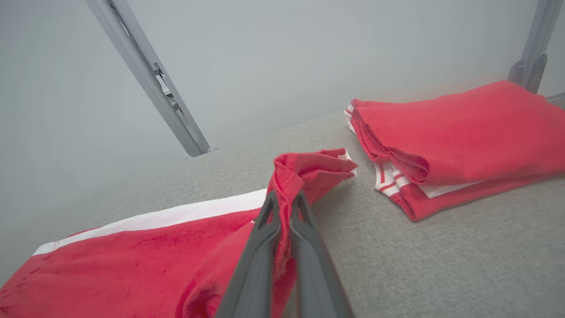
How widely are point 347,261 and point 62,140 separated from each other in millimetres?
826

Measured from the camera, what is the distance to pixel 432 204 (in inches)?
6.35

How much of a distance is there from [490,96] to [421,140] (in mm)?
108

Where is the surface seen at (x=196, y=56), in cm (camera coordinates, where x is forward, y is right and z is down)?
(52.5, -21.0, -29.3)

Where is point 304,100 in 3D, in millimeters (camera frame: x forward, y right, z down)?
(610, 62, -214)

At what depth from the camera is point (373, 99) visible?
621 millimetres

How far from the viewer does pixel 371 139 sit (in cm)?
22.6

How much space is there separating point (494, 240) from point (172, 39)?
0.648 meters

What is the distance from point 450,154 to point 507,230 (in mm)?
63

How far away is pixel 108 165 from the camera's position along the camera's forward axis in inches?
26.05

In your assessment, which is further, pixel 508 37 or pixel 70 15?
pixel 508 37

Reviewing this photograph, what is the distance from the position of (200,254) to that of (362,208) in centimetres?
14.1

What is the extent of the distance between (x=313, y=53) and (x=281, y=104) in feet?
0.488

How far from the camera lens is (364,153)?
0.811 feet

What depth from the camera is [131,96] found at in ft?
1.814

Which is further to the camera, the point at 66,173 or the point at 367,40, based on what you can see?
the point at 66,173

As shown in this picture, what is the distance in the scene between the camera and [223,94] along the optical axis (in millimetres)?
584

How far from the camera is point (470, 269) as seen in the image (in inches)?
5.22

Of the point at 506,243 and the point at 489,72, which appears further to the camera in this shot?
the point at 489,72

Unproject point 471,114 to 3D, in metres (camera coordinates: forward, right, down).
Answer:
(0.203, 0.181, -0.060)

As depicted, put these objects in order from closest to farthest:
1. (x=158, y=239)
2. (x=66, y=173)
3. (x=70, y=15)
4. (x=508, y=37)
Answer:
(x=158, y=239), (x=70, y=15), (x=508, y=37), (x=66, y=173)

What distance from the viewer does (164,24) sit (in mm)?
478

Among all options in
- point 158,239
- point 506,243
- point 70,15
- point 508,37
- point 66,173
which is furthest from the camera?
point 66,173
